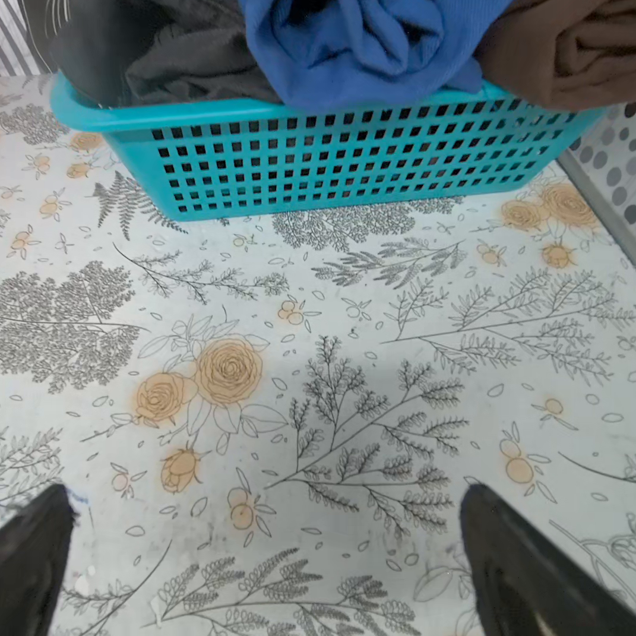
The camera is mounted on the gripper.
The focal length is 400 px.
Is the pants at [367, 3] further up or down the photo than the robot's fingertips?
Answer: up
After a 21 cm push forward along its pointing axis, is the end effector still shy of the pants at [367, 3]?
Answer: no
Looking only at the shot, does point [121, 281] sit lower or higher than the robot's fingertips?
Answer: higher
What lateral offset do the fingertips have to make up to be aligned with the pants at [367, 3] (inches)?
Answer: 1.5 right
